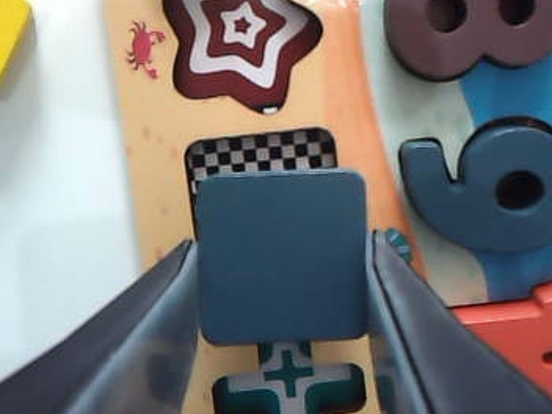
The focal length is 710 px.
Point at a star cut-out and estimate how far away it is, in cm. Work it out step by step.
Location: (223, 61)
Opposite edges: (174, 71), (308, 10)
Span in the image = sqrt((308 - 174)^2 + (71 - 10)^2) = 147 px
Real span: about 3.3 cm
Distance = focal length * real span / span in the image = 710 * 3.3 / 147 = 15.9 cm
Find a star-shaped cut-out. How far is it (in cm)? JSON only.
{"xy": [243, 24], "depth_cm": 16.0}
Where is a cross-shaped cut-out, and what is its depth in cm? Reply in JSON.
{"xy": [286, 395], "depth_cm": 16.7}
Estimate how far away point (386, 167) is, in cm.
16.0
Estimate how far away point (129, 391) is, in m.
0.100
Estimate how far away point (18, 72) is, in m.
0.155
